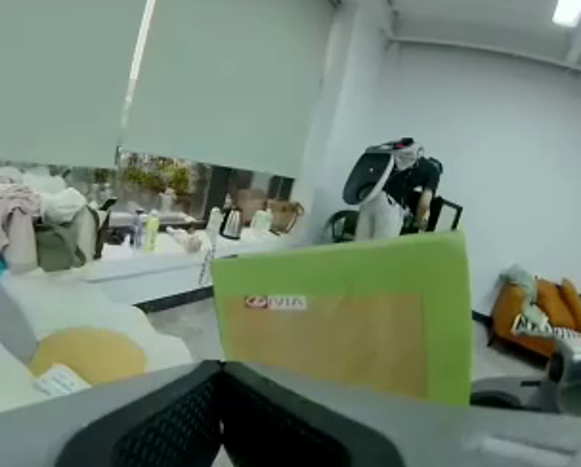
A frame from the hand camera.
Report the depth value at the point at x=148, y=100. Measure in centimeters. It's about 124.0 centimeters away.
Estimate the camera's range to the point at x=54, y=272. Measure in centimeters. Approximately 92.1 centimeters.
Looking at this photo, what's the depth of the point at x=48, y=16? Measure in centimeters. Somewhere near 70.2 centimeters.
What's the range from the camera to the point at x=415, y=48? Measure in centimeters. The depth is 311.3 centimeters.
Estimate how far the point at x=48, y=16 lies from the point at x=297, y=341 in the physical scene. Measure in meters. I get 1.411 meters.
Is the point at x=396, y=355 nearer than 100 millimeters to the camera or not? No.
